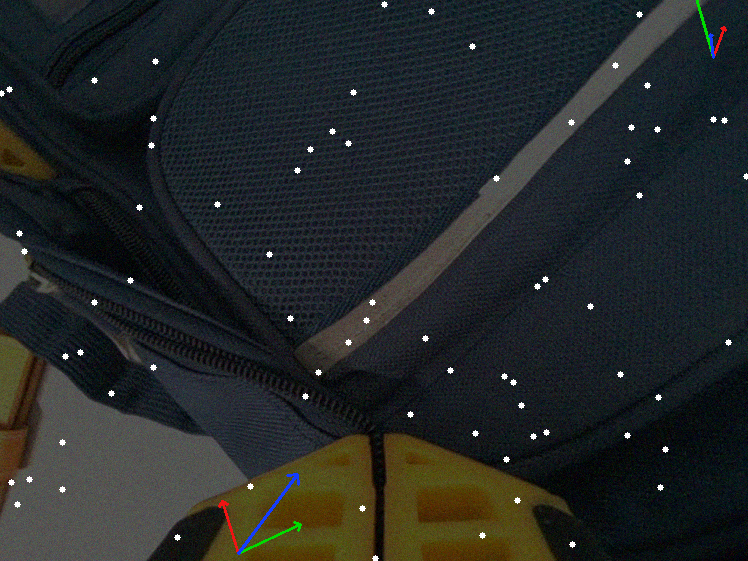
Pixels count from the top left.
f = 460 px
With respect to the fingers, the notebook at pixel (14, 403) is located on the left.
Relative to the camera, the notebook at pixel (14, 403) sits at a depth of 8.3 inches.
